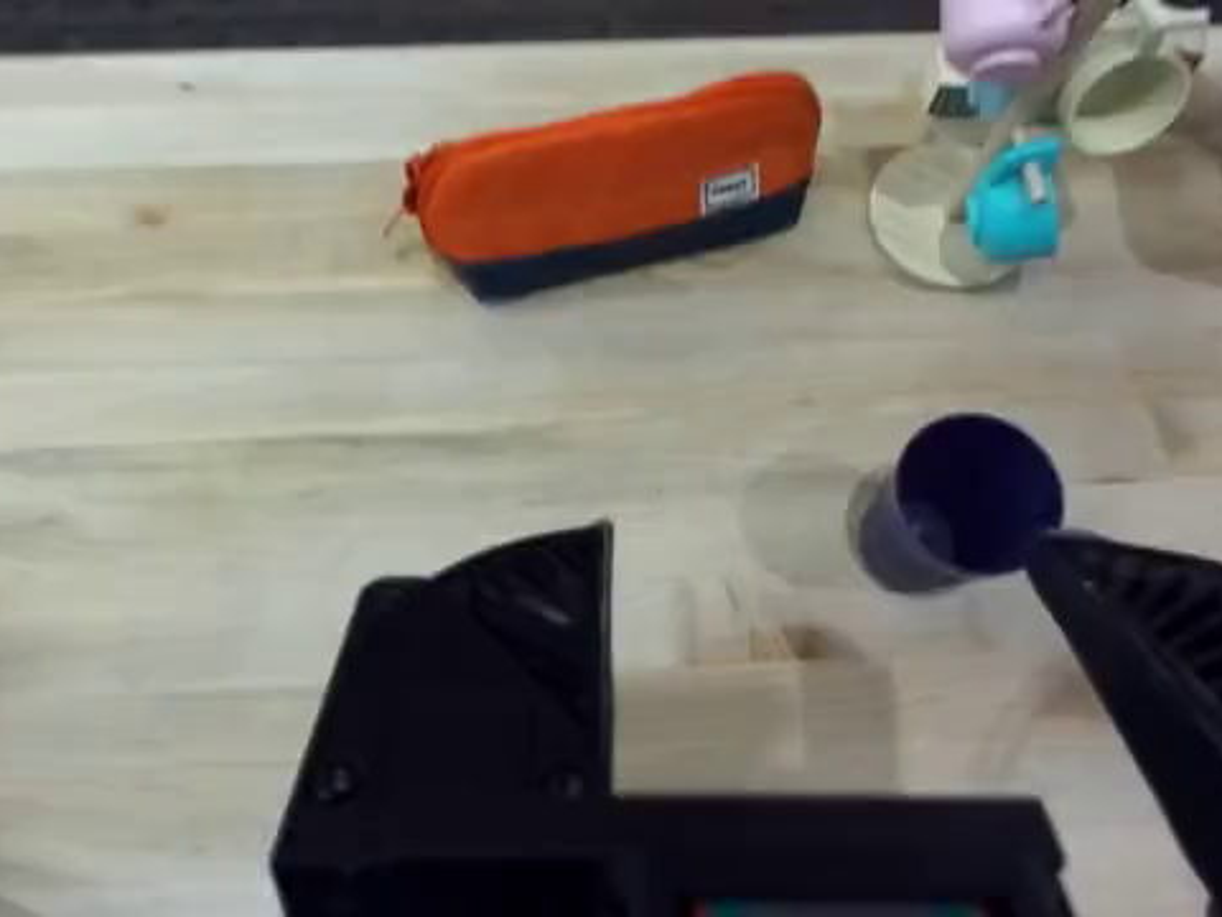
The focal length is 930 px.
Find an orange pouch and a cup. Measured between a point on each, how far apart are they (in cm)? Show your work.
Orange pouch: at (604, 192), depth: about 50.2 cm
Cup: at (966, 505), depth: about 48.0 cm
Offset in the image plane: about 25.2 cm
Depth offset = 50.2 - 48.0 = 2.2 cm
Straight-line distance = sqrt(offset in the image plane^2 + depth offset^2) = sqrt(25.2^2 + 2.2^2) = 25.3 cm
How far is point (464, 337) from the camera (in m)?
0.548
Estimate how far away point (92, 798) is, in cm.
46.5
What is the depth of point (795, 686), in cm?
48.8
